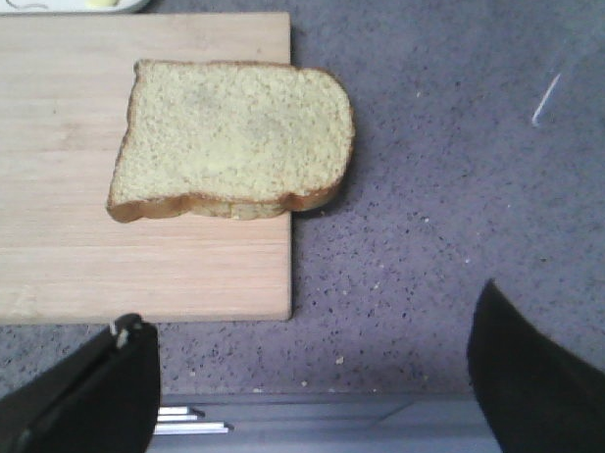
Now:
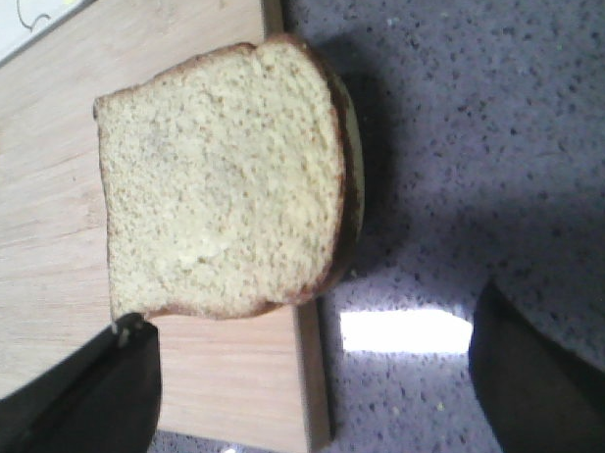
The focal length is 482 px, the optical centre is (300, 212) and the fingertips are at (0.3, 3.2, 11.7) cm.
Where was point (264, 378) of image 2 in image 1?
[253, 261]
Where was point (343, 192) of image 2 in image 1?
[352, 145]
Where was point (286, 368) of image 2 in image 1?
[277, 253]
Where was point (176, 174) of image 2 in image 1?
[219, 116]
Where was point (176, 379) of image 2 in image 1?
[153, 269]
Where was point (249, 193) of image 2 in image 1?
[285, 135]
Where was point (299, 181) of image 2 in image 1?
[324, 135]
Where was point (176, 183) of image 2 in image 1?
[218, 121]
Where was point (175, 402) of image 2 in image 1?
[145, 287]
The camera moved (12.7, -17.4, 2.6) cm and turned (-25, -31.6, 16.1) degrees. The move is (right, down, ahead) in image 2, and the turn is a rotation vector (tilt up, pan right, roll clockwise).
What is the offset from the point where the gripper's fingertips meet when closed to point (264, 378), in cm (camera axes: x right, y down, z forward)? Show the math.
Same point in image 1: (253, 261)
Lens distortion: small
With the camera's turn undone = (253, 261) rotated by (25, 31.6, -16.1) degrees = (526, 4)
Shift in y = 4 - 378 = -374 px
Pixels from centre = 4 - 212 = -208 px
Depth = (focal length · move down - pixels from centre · move ahead) / shift = (482 · (-17.4) - (-208) · 2.6) / (-374) = (-8386.8 - (-540.8)) / (-374) = -7846 / (-374) = 21.0 cm
Right of the camera = (x - centre x) · depth / focal length = (264 - 300) · 21.0 / 482 = -1.6 cm
Down from the camera = (y - centre y) · depth / focal length = (378 - 212) · 21.0 / 482 = 7.2 cm
Offset = (right, down, depth) - fingertips = (-1.6, 7.2, 21.0) - (0.3, 3.2, 11.7) = (-1.9, 4.0, 9.3) cm
Between the fingers? no
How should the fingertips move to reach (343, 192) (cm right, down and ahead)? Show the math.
Same point in image 1: (352, 145)
Lens distortion: small
With the camera's turn undone = (352, 145) rotated by (25, 31.6, -16.1) degrees = (650, -231)
Shift in y = -231 - 192 = -423 px
Pixels from centre = -231 - 212 = -443 px
Depth = (focal length · move down - pixels from centre · move ahead) / shift = (482 · (-17.4) - (-443) · 2.6) / (-423) = (-8386.8 - (-1151.8)) / (-423) = -7235 / (-423) = 17.1 cm
Right of the camera = (x - centre x) · depth / focal length = (343 - 300) · 17.1 / 482 = 1.5 cm
Down from the camera = (y - centre y) · depth / focal length = (192 - 212) · 17.1 / 482 = -0.7 cm
Offset = (right, down, depth) - fingertips = (1.5, -0.7, 17.1) - (0.3, 3.2, 11.7) = (1.2, -3.9, 5.4) cm
Between the fingers? no
